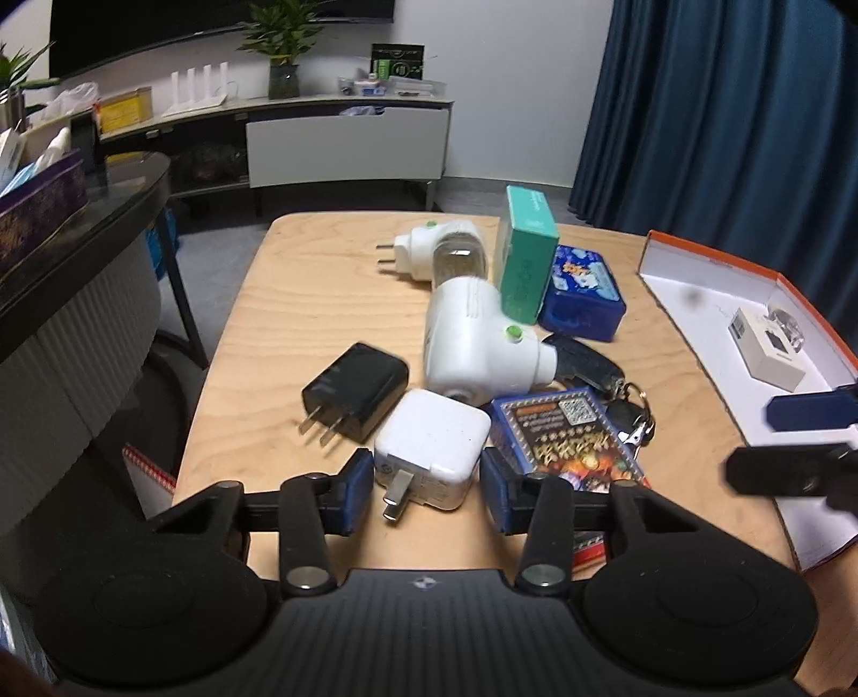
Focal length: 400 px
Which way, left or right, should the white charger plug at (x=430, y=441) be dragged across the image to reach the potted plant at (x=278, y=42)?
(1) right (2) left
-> 2
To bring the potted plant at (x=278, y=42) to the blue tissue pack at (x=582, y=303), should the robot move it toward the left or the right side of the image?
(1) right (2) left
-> 1
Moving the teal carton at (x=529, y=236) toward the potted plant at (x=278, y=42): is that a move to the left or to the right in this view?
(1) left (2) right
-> 1
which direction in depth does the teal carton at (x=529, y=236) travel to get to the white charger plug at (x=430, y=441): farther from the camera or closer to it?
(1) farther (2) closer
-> 2
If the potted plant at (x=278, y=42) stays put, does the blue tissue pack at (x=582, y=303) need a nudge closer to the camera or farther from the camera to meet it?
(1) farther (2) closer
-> 1
